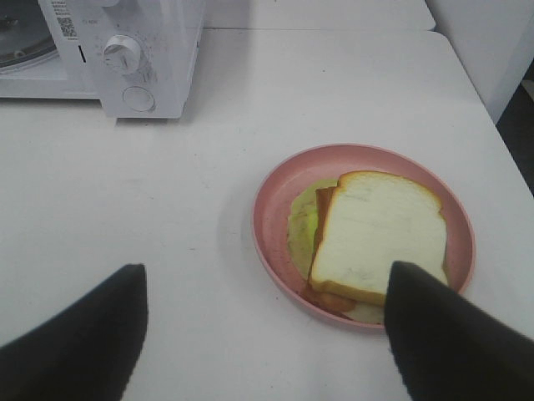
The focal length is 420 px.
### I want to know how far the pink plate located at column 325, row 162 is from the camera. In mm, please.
466

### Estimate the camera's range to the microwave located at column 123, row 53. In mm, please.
428

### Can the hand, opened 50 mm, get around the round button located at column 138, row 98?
Yes.

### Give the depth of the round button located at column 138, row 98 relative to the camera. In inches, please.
19.3

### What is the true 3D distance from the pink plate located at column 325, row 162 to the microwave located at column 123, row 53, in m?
0.242

